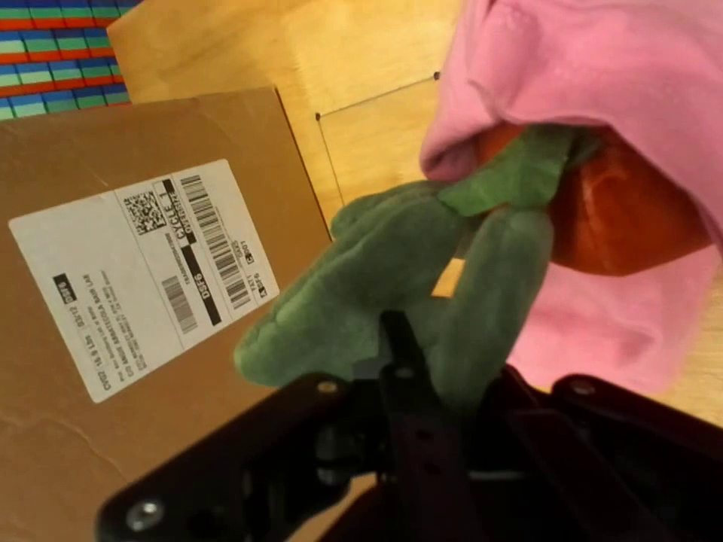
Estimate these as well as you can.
1. Work out how far the spot at pixel [457, 337] is from the camera's viewpoint. I need it in mm. No need to be exact. Write numbers in words.
One hundred thirty-one millimetres
2. Report the depth value at the spot at pixel [471, 411]. I need it in mm. No need to be exact. Write numbers in words.
One hundred twenty millimetres
3. Which one is deeper in the image, the radish seen at [629, 214] or the spot at pixel [260, 253]?
The spot at pixel [260, 253]
4. If I'm looking through this camera, how far away is the spot at pixel [632, 168]? I need it in mm. No need to be exact. Write numbers in words.
One hundred fifty-nine millimetres
5. Okay, the spot at pixel [352, 269] versus the spot at pixel [114, 262]: which one's closer to the camera?
The spot at pixel [352, 269]
